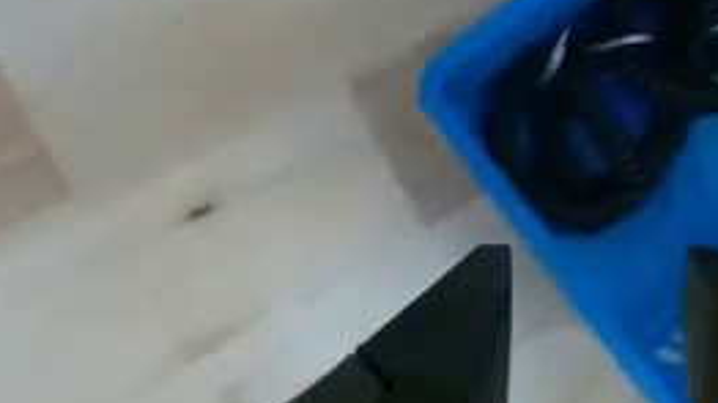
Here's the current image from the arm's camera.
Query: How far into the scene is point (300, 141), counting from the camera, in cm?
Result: Close to 24.6 cm.
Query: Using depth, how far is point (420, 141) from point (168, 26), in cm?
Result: 7.3 cm
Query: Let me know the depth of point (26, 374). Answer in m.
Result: I'd say 0.240 m.
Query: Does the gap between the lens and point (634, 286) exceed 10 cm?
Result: yes
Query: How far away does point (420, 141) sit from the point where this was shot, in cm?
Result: 25.1 cm or so.
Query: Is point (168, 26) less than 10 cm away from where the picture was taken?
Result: no
